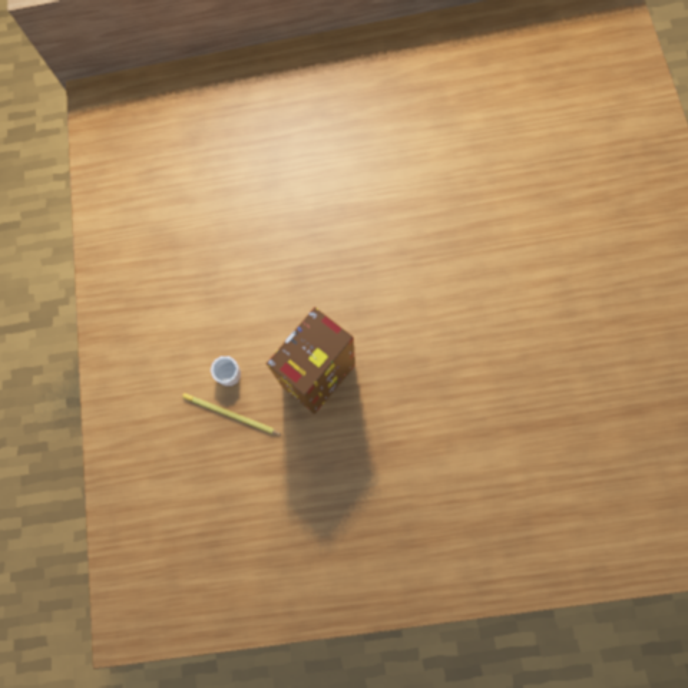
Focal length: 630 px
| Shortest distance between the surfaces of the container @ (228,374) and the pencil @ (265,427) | 0.031 m |
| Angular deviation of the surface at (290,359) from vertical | 90° |
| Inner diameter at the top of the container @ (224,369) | 0.033 m |
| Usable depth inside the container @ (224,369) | 0.027 m |
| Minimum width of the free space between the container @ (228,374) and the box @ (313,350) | 0.060 m |
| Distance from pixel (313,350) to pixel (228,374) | 0.197 m |
